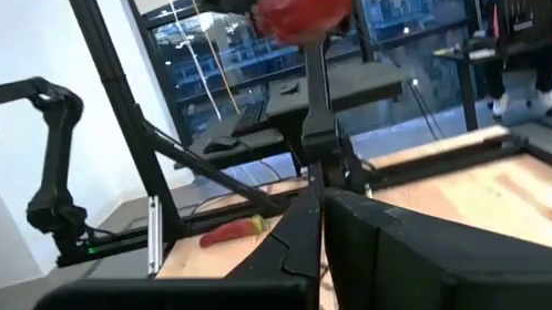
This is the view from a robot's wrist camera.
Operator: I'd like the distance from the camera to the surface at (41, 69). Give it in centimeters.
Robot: around 280.8 centimeters
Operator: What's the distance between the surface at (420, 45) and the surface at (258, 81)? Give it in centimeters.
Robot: around 160.9 centimeters
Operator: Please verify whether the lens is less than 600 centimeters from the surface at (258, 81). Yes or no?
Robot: yes
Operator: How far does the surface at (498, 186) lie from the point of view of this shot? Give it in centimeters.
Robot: around 58.6 centimeters
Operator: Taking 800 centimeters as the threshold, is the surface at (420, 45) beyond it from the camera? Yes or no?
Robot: no
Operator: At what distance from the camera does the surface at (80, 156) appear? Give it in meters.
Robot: around 3.086 meters
